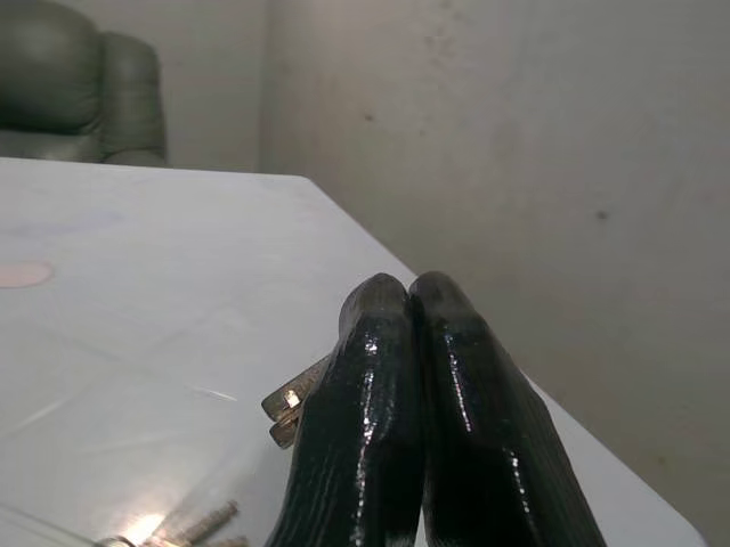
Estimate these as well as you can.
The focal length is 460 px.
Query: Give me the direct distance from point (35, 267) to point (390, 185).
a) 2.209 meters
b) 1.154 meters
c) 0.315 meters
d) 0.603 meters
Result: d) 0.603 meters
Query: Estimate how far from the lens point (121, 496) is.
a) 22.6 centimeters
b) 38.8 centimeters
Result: a) 22.6 centimeters
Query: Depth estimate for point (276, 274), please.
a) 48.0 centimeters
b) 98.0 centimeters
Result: a) 48.0 centimeters
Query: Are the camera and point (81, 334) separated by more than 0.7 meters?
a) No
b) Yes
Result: a) No
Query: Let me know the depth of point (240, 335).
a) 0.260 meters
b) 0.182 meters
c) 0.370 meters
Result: c) 0.370 meters
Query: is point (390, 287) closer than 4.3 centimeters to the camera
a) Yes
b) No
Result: b) No
